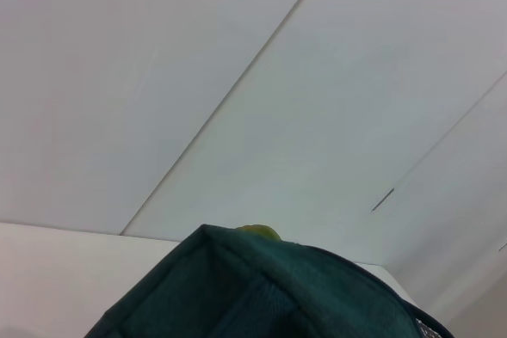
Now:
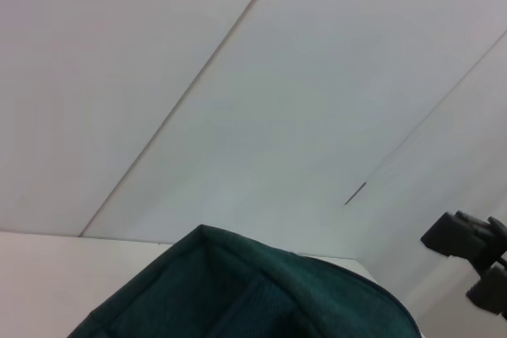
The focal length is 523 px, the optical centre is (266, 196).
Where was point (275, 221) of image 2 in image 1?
[303, 225]
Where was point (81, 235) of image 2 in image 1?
[122, 233]
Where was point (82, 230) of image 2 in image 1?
[123, 229]
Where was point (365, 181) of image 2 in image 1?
[393, 187]
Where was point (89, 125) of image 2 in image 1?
[133, 130]
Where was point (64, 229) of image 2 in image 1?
[107, 227]
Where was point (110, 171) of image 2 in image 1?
[151, 173]
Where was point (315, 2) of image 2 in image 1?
[349, 12]
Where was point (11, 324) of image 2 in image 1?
[60, 315]
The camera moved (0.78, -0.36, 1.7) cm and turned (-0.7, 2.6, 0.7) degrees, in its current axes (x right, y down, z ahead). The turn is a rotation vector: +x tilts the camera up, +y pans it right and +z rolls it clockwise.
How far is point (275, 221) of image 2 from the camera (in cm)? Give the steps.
In image 1: (303, 225)
Lens distortion: small
With the camera's turn undone = (303, 225) rotated by (0.7, -2.6, -0.7) degrees = (280, 218)
Parallax in x = 280 - 275 = 5 px, too small to triangulate
Depth ≈ 66.2 cm
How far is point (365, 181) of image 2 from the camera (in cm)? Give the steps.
In image 1: (393, 187)
Lens distortion: small
With the camera's turn undone = (393, 187) rotated by (0.7, -2.6, -0.7) degrees = (368, 179)
Parallax in x = 368 - 365 = 3 px, too small to triangulate
Depth ≈ 72.4 cm
